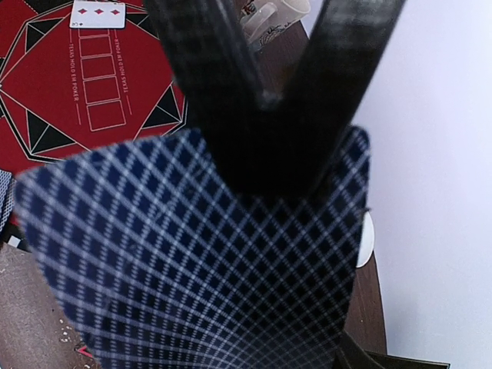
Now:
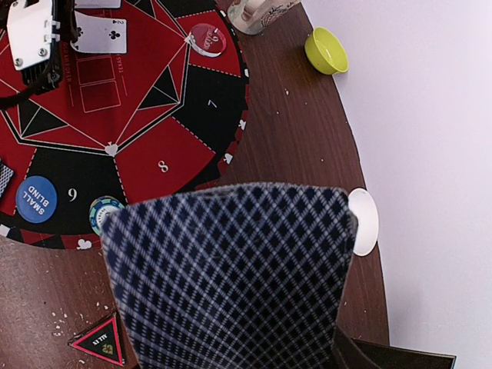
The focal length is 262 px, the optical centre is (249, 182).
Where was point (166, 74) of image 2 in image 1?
[168, 94]
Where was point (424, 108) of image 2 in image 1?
[419, 122]
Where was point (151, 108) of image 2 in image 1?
[155, 127]
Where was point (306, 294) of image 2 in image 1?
moved
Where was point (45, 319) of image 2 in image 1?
[53, 325]
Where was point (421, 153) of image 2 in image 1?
[416, 166]
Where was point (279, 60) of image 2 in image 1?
[277, 78]
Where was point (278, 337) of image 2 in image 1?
moved
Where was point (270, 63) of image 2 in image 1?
[268, 81]
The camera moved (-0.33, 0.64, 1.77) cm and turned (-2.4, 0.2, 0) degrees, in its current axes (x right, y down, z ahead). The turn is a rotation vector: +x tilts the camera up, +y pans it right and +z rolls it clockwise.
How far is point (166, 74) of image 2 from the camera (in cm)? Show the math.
Same point in image 1: (168, 94)
Lens distortion: too large to triangulate
Depth by eye ≈ 31.5 cm
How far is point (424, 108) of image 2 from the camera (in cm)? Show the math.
Same point in image 1: (419, 122)
Lens distortion: too large to triangulate
Depth by eye ≈ 41.7 cm
